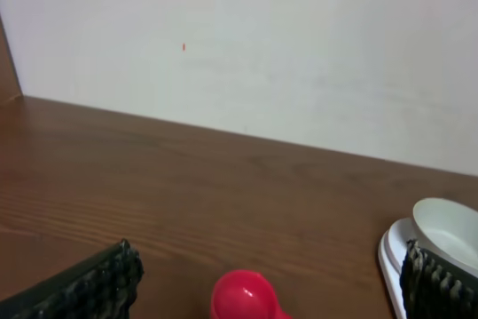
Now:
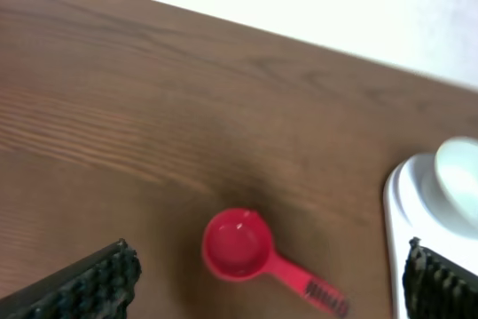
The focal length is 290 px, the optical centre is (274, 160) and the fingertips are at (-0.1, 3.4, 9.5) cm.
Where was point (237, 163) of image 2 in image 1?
[239, 238]
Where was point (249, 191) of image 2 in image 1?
[252, 262]
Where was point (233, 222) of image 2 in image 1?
[239, 284]
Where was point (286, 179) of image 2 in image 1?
[285, 250]
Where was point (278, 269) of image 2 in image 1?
out of view
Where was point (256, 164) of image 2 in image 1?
[257, 239]
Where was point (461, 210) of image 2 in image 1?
[450, 258]
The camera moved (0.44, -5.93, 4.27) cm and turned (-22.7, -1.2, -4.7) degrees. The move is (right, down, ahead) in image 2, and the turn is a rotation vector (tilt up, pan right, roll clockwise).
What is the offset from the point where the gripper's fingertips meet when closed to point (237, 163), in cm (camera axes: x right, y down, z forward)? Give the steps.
In image 1: (239, 238)
Lens distortion: small
Corrected for the turn = (239, 238) rotated by (22.7, 1.2, 4.7) degrees = (245, 118)
Shift in y = 118 - 163 = -45 px
Pixels from centre = 118 - 160 = -42 px
Depth = (focal length * move down - pixels from centre * move ahead) / shift = (290 * (-5.93) - (-42) * 4.27) / (-45) = (-1719.7 - (-179.34)) / (-45) = -1540.36 / (-45) = 34.2 cm
Right of the camera = (x - centre x) * depth / focal length = (237 - 274) * 34.2 / 290 = -4.4 cm
Down from the camera = (y - centre y) * depth / focal length = (163 - 160) * 34.2 / 290 = 0.4 cm
Offset = (right, down, depth) - fingertips = (-4.4, 0.4, 34.2) - (-0.1, 3.4, 9.5) = (-4.3, -3.0, 24.7) cm
Would closing now pinch that exact spot? no
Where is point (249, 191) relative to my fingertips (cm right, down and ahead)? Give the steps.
In image 1: (252, 262)
Lens distortion: small
Corrected for the turn = (252, 262) rotated by (22.7, 1.2, 4.7) degrees = (256, 141)
Shift in y = 141 - 191 = -50 px
Pixels from centre = 141 - 160 = -19 px
Depth = (focal length * move down - pixels from centre * move ahead) / shift = (290 * (-5.93) - (-19) * 4.27) / (-50) = (-1719.7 - (-81.13)) / (-50) = -1638.57 / (-50) = 32.8 cm
Right of the camera = (x - centre x) * depth / focal length = (249 - 274) * 32.8 / 290 = -2.8 cm
Down from the camera = (y - centre y) * depth / focal length = (191 - 160) * 32.8 / 290 = 3.5 cm
Offset = (right, down, depth) - fingertips = (-2.8, 3.5, 32.8) - (-0.1, 3.4, 9.5) = (-2.7, 0.1, 23.3) cm
Would closing now pinch that exact spot? no
